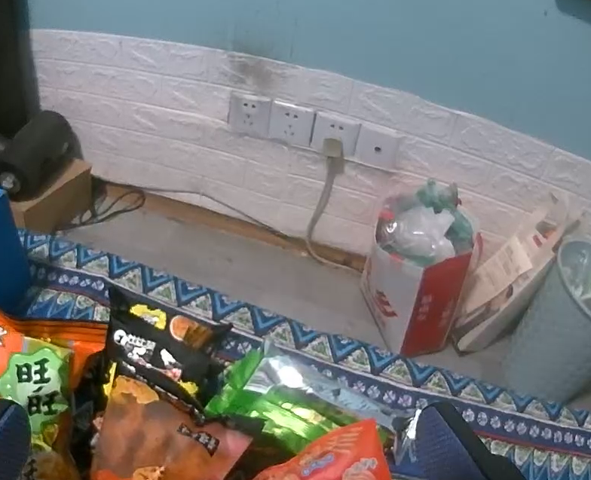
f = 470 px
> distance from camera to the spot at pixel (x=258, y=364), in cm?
Roughly 34.2 centimetres.
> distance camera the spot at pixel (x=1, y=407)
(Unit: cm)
Its depth is about 8.2 centimetres.
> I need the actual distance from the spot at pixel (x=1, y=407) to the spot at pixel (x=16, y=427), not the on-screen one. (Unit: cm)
Best guess: 0.6 centimetres.
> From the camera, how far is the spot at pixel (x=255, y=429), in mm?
Estimated at 261 millimetres.
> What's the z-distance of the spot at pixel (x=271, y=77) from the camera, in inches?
Estimated at 33.2 inches.
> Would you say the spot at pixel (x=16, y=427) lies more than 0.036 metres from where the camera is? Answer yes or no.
Yes
